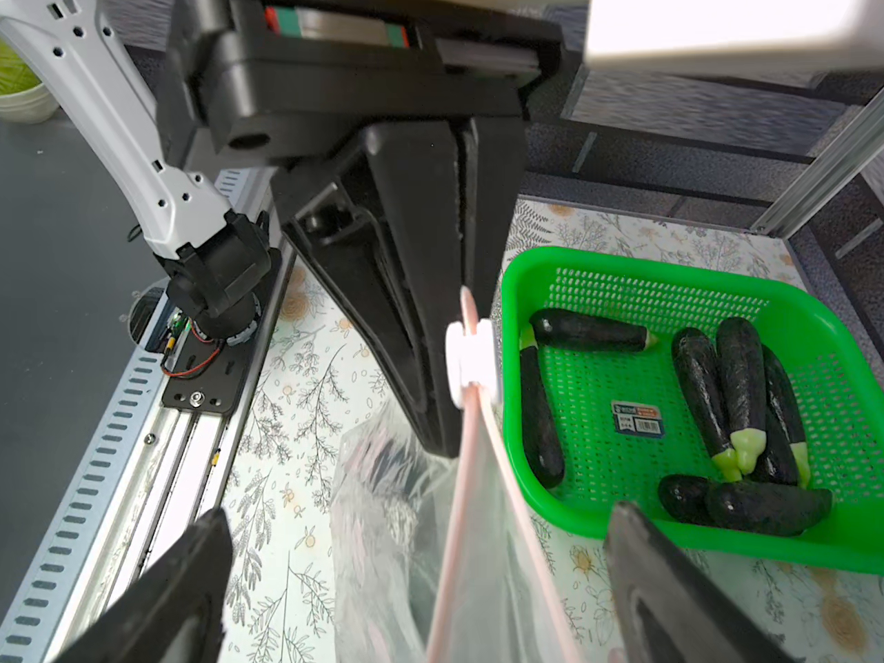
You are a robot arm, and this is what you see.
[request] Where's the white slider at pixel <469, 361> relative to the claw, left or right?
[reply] Right.
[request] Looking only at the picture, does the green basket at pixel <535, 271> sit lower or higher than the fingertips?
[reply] Higher.
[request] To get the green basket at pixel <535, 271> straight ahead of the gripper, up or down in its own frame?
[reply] Down.
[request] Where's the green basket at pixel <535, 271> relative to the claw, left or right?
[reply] Right.
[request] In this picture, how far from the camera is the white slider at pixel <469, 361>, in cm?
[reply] 11.0 cm.
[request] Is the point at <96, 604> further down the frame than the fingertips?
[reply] Yes.
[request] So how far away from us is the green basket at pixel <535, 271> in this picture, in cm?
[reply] 50.2 cm.
